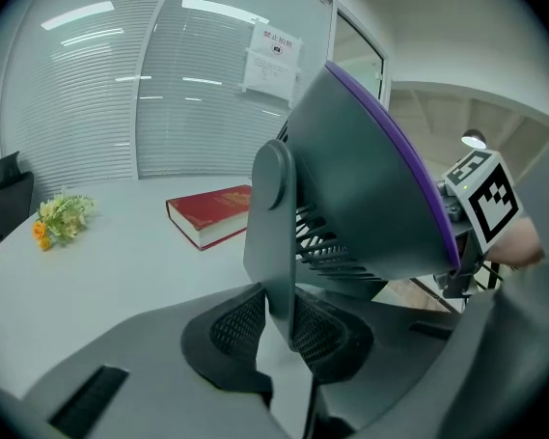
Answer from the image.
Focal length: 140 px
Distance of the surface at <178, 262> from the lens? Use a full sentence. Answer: The z-distance from the camera to the surface at <178, 262> is 21 cm.
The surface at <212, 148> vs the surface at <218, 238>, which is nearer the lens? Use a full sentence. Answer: Between the surface at <218, 238> and the surface at <212, 148>, the nearer to the camera turns out to be the surface at <218, 238>.
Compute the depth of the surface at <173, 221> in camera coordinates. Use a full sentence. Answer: The surface at <173, 221> appears at a camera distance of 31 cm.
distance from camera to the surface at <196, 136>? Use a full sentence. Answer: The estimated depth of the surface at <196, 136> from the camera is 63 cm.
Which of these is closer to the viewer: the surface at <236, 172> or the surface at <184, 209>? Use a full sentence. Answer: Between the surface at <236, 172> and the surface at <184, 209>, the lens is nearest to the surface at <184, 209>.
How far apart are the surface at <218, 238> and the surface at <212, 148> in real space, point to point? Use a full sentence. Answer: The actual distance between the surface at <218, 238> and the surface at <212, 148> is close to 64 cm.
